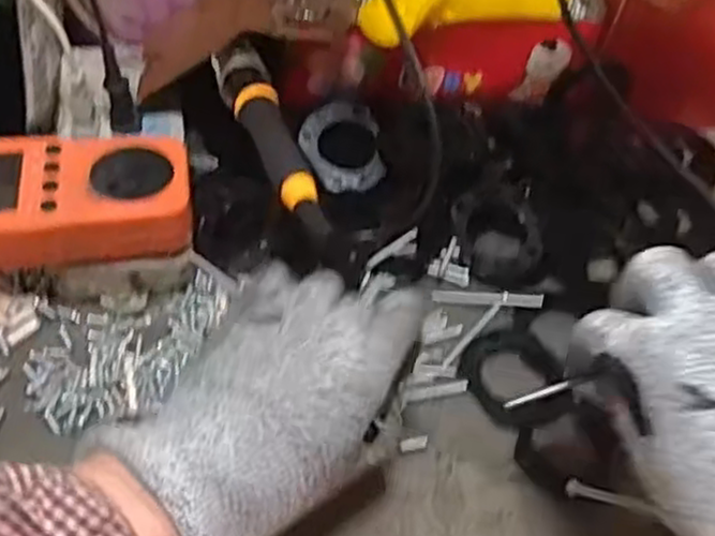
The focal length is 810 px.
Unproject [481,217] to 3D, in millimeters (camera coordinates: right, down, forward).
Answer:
(74, -30, 494)

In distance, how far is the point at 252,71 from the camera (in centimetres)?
46.6

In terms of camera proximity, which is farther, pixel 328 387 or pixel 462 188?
pixel 462 188

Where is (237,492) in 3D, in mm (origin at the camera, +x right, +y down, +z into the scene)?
(-42, 79, 281)

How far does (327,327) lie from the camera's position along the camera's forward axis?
0.33 metres

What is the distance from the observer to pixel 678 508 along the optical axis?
0.26 m

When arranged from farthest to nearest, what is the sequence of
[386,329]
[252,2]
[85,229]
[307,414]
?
1. [252,2]
2. [85,229]
3. [386,329]
4. [307,414]

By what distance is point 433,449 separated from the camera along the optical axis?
40.8cm

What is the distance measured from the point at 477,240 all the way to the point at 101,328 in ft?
0.74

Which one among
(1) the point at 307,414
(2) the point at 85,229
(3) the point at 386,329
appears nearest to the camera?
(1) the point at 307,414

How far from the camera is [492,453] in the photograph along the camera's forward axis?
0.41 m

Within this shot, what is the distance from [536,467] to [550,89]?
0.852 feet

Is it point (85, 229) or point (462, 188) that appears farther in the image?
point (462, 188)

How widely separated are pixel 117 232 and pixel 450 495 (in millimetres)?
210

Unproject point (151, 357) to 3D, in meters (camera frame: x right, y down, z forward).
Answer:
(-0.107, 0.047, 0.416)

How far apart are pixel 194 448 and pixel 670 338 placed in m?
0.17

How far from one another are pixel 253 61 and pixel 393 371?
0.23 metres

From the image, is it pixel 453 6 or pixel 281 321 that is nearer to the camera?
pixel 281 321

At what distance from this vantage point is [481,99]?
0.54 metres

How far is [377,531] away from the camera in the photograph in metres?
0.38

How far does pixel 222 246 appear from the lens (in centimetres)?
45.0

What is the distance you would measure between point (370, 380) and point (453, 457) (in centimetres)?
11.2

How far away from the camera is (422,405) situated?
422mm
